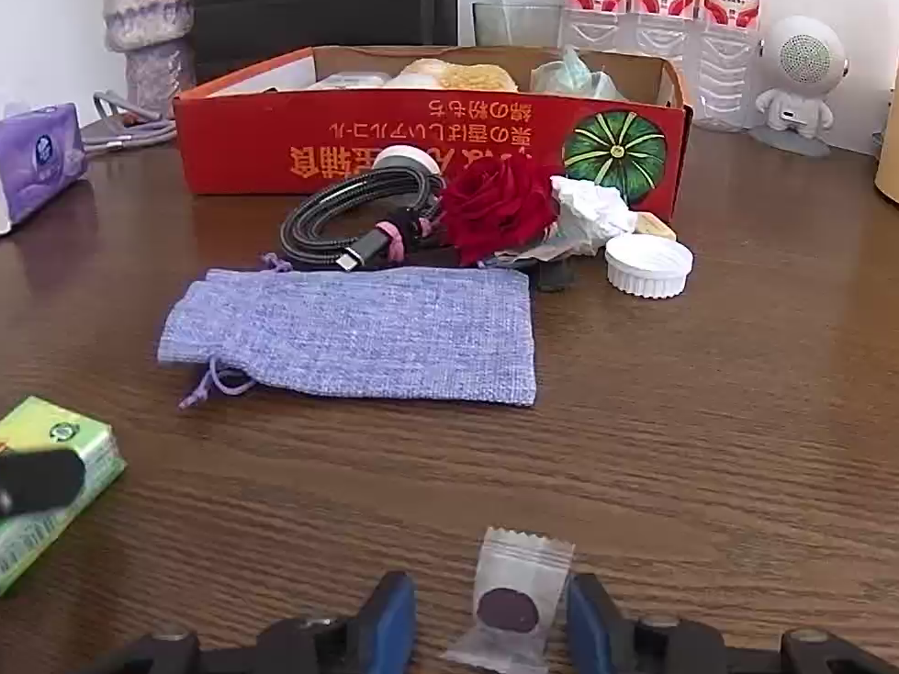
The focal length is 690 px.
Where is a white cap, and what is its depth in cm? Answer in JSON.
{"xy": [648, 268], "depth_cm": 29.6}
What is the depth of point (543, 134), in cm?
35.7
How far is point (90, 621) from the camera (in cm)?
16.1
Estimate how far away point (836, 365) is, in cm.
26.7
